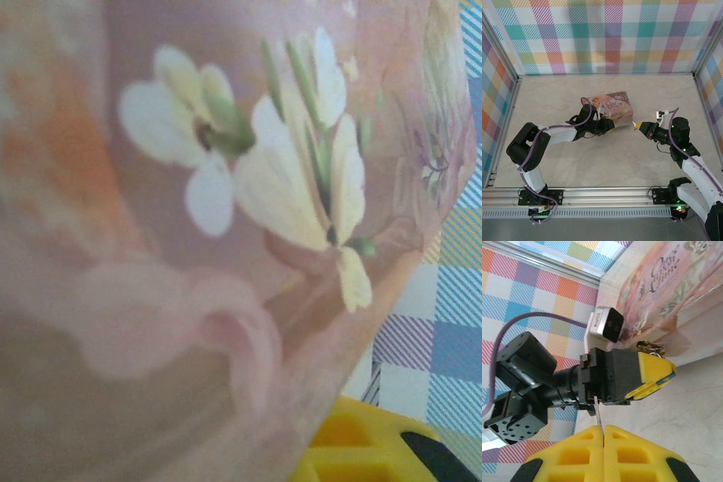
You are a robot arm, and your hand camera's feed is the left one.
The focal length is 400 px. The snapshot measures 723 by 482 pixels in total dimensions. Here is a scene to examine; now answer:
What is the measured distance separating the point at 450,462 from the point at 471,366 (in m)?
0.644

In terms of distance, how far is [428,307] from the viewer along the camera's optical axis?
24.19 inches

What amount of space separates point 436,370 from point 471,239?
0.212m

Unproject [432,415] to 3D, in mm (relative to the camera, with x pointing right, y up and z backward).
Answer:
(306, -279, -638)

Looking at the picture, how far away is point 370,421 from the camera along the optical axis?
6.7 cm

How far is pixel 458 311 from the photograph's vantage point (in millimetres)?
594

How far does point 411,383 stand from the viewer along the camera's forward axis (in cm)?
64.7

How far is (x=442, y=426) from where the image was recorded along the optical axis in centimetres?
63.2

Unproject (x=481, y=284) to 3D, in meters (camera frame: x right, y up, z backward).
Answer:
(0.344, -0.063, -0.573)

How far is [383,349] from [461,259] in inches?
7.55

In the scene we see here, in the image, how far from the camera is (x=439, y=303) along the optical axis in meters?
0.606

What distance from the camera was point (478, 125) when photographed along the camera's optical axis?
0.545 meters

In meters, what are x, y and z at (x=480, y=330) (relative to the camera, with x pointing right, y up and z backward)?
(0.349, -0.131, -0.583)

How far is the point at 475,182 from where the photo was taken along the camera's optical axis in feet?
1.827

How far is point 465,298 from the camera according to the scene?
58.6 cm
